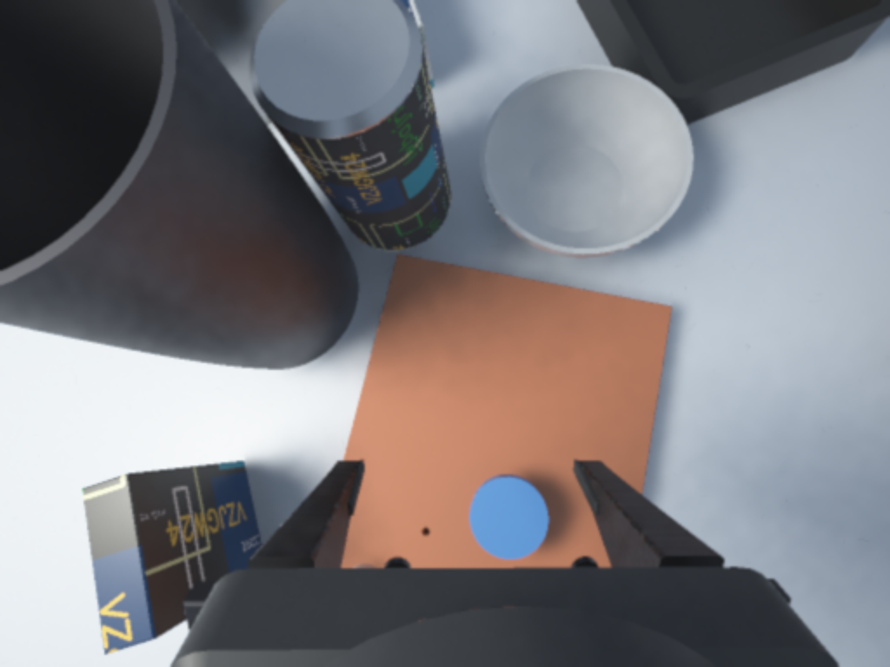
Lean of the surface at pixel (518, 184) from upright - 53°
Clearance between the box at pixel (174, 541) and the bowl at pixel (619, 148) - 7.5 in
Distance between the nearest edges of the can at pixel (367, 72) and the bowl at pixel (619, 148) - 0.7 in
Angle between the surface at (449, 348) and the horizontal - 0°
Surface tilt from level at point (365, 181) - 90°
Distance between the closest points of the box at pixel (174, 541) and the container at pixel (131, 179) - 1.8 in
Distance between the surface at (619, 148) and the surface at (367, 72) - 6.6 in
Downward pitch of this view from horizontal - 77°
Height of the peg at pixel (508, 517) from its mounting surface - 0.7 in
